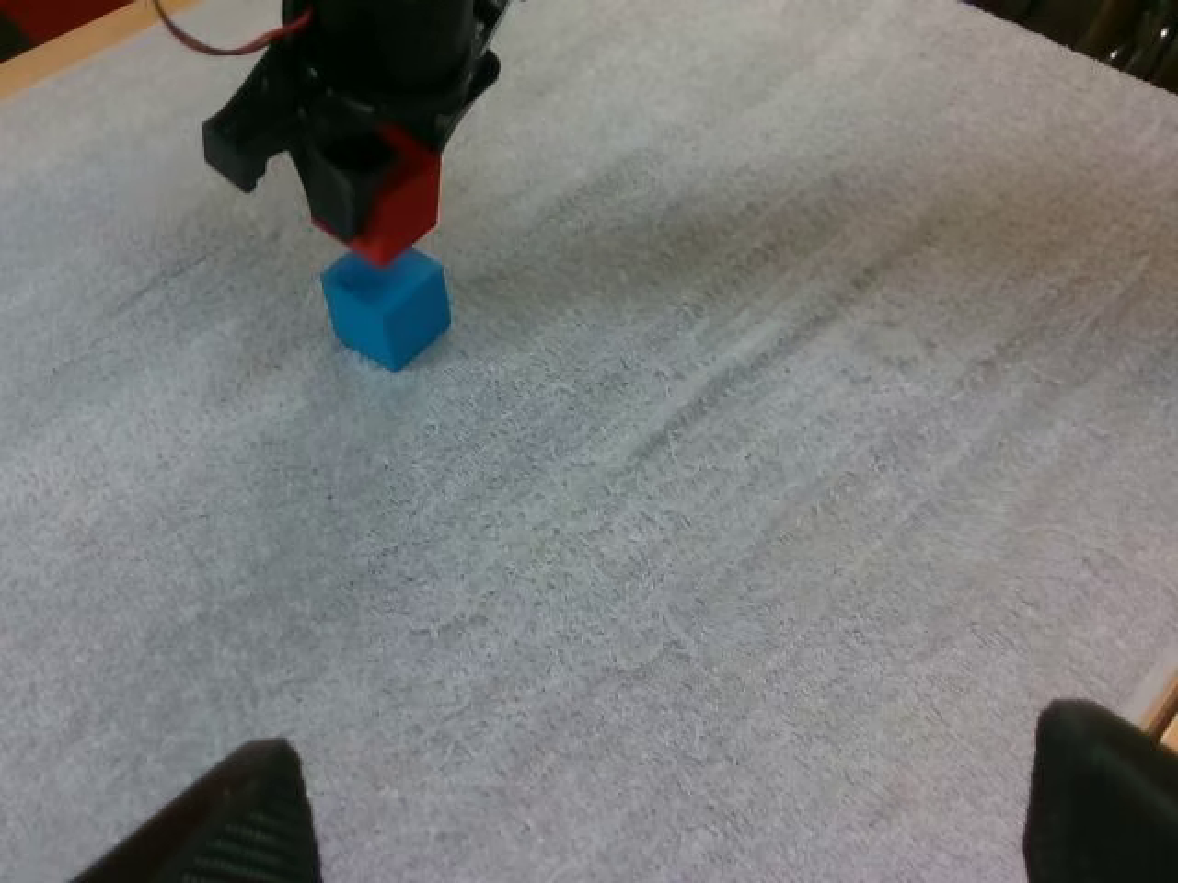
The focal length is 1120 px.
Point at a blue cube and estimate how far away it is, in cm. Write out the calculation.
Location: (391, 311)
Opposite edges: (330, 317), (447, 303)
Apparent size = sqrt((447 - 330)^2 + (317 - 303)^2) = 118 px
Actual size ≈ 5.4 cm
Distance = focal length * actual size / apparent size = 1120 * 5.4 / 118 = 51.3 cm
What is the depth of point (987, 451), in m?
0.493
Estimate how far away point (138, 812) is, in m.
0.397
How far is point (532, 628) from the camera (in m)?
0.441
